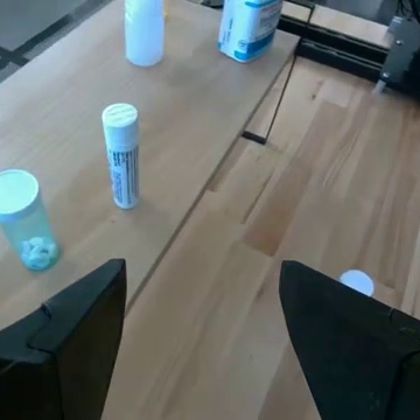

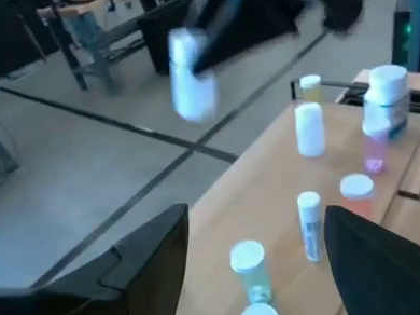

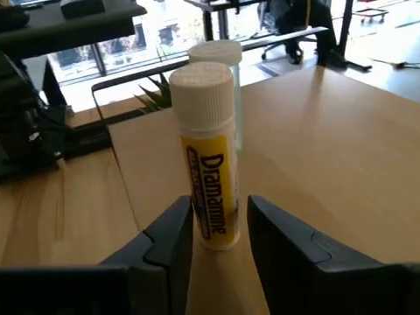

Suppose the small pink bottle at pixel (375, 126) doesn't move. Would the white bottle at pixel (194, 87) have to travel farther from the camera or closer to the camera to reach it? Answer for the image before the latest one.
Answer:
Farther
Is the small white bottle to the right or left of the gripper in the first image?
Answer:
Left
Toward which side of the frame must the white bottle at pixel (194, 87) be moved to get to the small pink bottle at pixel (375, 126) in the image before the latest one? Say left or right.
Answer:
Right
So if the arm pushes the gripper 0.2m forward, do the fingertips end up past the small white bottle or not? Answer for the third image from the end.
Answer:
Yes
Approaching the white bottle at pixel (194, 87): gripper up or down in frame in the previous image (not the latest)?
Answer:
Up
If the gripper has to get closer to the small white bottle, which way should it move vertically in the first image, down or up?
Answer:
Up
